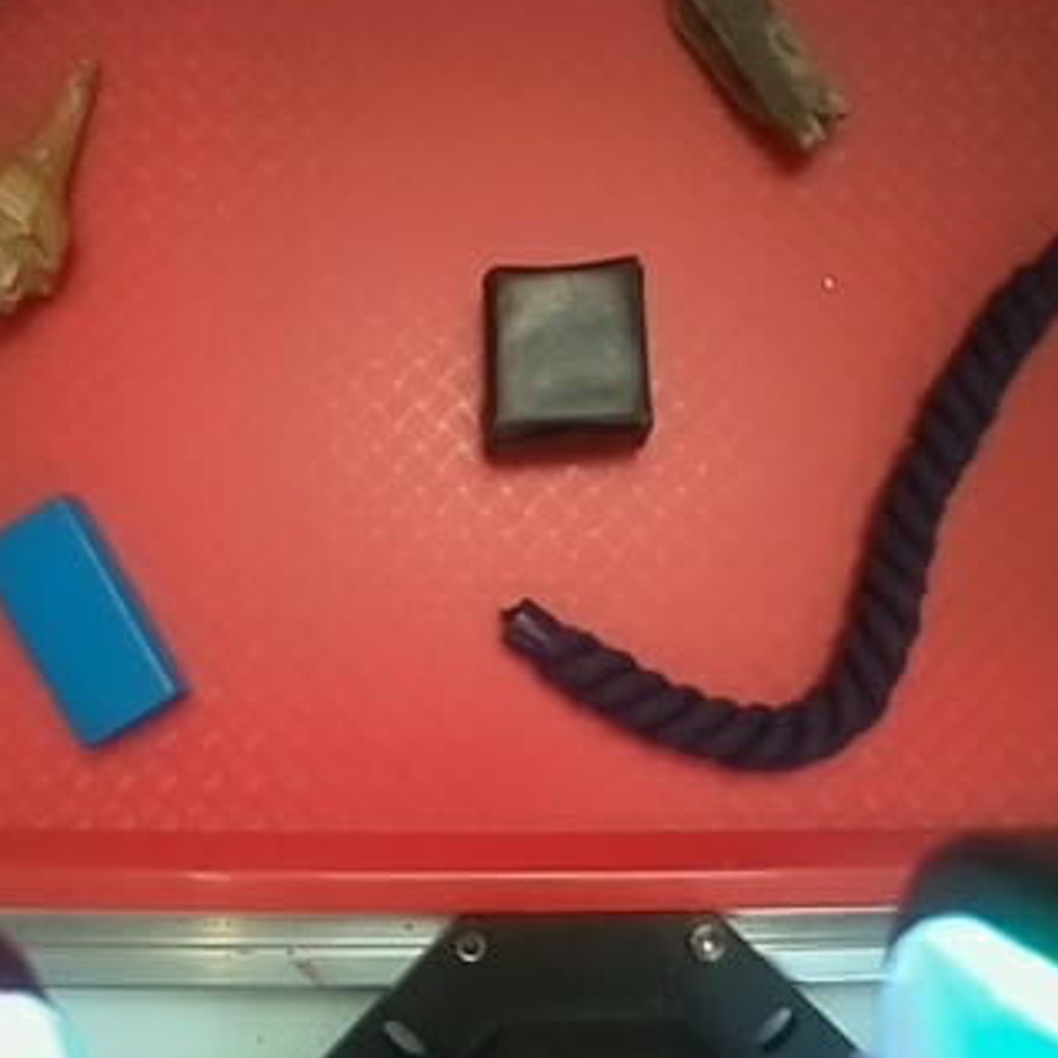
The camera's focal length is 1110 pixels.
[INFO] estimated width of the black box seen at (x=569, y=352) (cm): 4.2
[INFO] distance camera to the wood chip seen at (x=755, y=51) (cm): 30.2
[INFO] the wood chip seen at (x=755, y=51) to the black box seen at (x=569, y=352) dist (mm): 103
